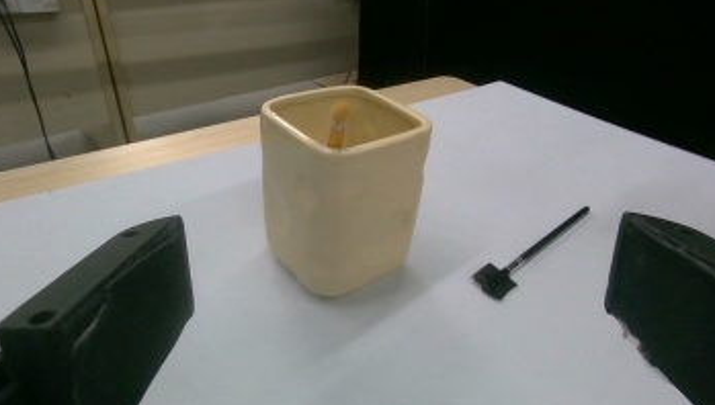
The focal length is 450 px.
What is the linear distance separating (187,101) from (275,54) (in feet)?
1.240

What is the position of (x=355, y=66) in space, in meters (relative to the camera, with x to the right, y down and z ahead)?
(-0.009, -0.605, 1.967)

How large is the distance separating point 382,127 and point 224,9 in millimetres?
1383

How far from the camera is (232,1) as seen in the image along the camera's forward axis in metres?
1.460

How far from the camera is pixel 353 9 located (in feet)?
5.920

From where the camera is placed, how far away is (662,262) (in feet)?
0.235

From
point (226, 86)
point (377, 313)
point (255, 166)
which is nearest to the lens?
point (377, 313)

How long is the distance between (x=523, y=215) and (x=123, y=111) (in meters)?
1.375

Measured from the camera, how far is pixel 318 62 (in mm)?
1816

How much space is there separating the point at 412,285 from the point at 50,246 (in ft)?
0.829

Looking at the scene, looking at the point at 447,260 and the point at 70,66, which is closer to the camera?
the point at 447,260

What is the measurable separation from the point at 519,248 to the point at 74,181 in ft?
1.316

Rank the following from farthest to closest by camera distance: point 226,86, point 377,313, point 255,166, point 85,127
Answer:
1. point 226,86
2. point 85,127
3. point 255,166
4. point 377,313

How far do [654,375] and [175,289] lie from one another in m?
0.285

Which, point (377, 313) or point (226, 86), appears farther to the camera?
point (226, 86)

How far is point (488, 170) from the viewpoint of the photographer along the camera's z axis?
0.445 m

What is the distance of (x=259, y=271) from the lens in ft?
0.992

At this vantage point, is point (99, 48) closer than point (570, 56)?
No

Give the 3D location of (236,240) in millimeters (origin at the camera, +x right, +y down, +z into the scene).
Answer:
(-89, 28, 327)

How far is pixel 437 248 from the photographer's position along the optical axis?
33.8 cm

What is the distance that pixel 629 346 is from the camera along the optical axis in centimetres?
27.4

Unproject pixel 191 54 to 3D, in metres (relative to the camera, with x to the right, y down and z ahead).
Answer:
(-0.549, -0.491, 1.456)

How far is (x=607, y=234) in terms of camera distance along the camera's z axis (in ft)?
1.215
